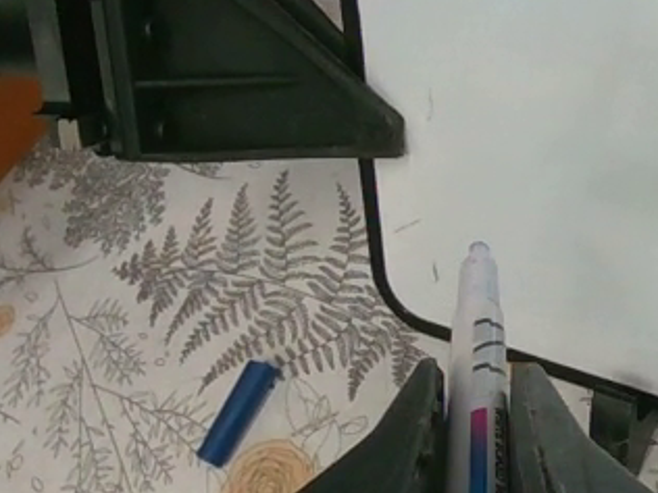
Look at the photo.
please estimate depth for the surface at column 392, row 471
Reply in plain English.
The distance between the lens and the surface at column 392, row 471 is 97 millimetres.
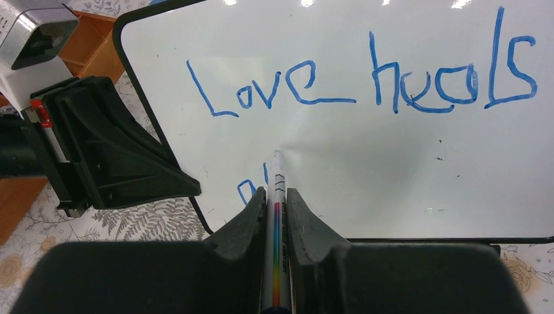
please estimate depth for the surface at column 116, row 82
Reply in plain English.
The distance between the lens and the surface at column 116, row 82 is 435 millimetres.
